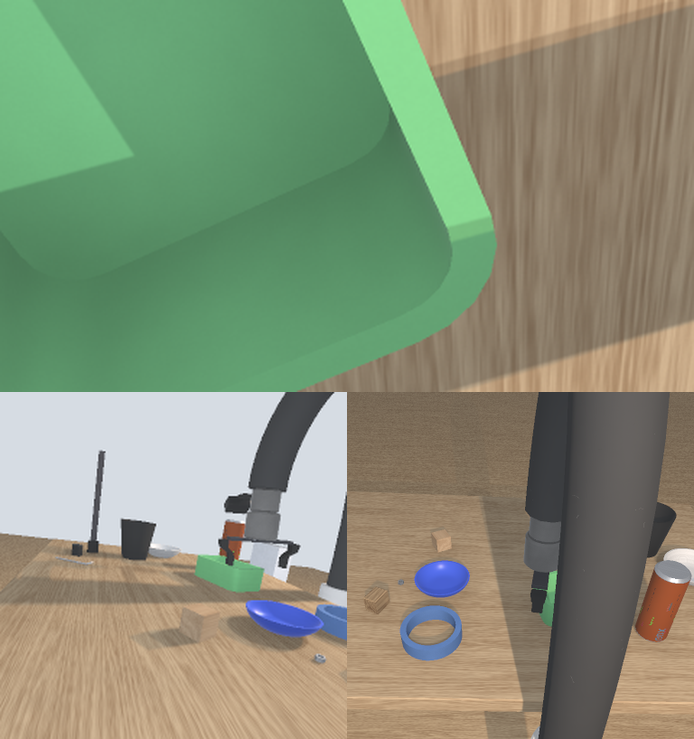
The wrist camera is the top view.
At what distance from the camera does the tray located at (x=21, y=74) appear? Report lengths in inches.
6.4

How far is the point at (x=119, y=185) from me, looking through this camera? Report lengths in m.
0.179

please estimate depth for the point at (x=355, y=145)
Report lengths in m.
0.183

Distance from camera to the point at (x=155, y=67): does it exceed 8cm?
Yep.

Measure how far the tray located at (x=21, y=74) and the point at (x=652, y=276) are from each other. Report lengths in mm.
136

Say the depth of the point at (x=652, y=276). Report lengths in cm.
21.8

